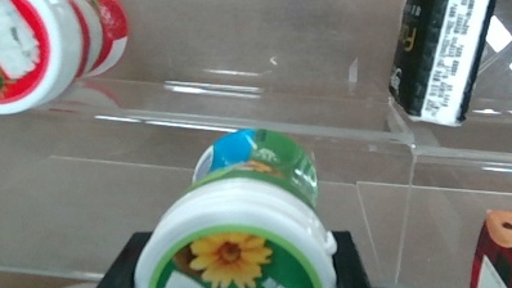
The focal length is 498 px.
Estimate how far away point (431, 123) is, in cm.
23.2
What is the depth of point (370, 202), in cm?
22.2
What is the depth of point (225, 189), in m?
0.134
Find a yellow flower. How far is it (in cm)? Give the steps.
Position in the image: (230, 260)
Edges: (195, 257), (264, 264)
Size in pixels = sqrt((264 - 195)**2 + (264 - 257)**2) = 69 px
Physical size ~ 1.7 cm
Depth = focal length * physical size / size in pixels = 498 * 1.7 / 69 = 12.3 cm
